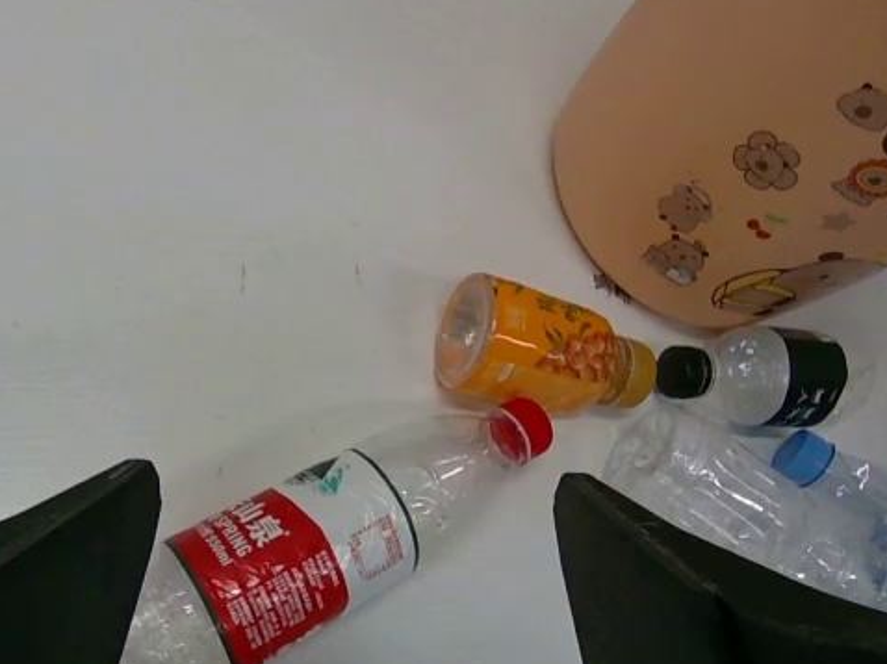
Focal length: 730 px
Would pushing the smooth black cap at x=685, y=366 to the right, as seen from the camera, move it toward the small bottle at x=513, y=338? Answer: no
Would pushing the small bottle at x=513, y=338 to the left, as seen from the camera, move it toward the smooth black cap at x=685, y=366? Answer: no
